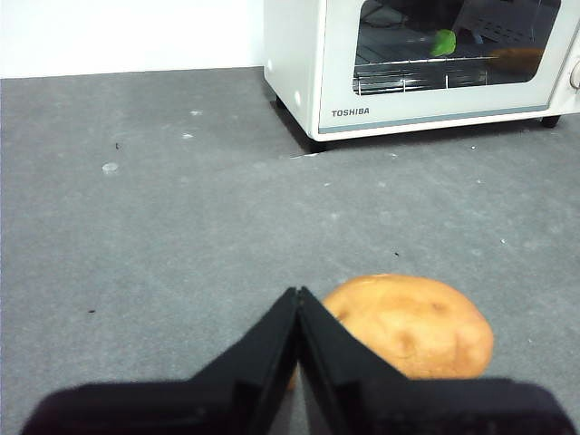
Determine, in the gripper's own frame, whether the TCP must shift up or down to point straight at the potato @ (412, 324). down
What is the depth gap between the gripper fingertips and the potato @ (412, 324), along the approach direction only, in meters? 0.057 meters
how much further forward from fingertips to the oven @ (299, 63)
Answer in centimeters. 34.9 centimeters
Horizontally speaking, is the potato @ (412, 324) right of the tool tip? yes
